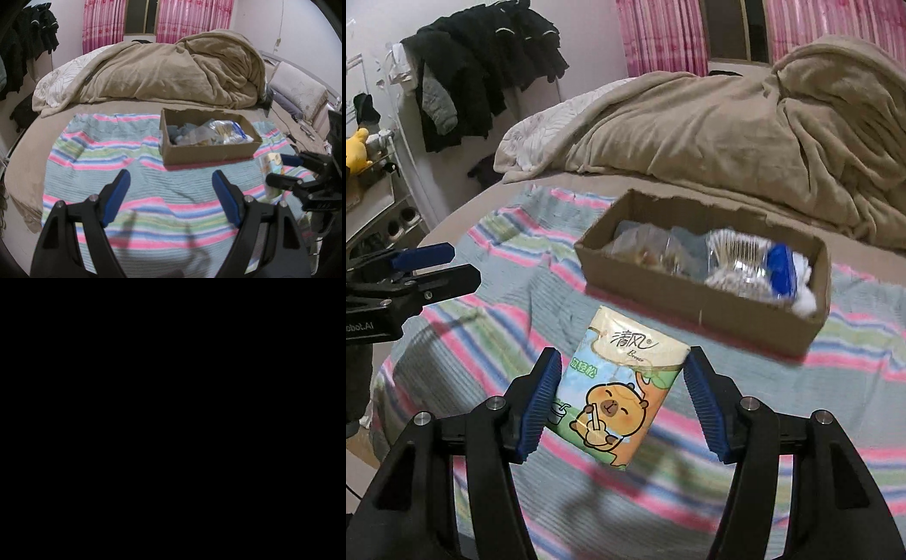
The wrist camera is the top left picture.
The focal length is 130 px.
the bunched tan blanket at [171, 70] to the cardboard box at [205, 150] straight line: 379 millimetres
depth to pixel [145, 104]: 503 millimetres
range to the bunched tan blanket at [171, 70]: 482 millimetres
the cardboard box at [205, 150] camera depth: 257 millimetres
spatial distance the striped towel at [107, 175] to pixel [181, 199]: 159 millimetres
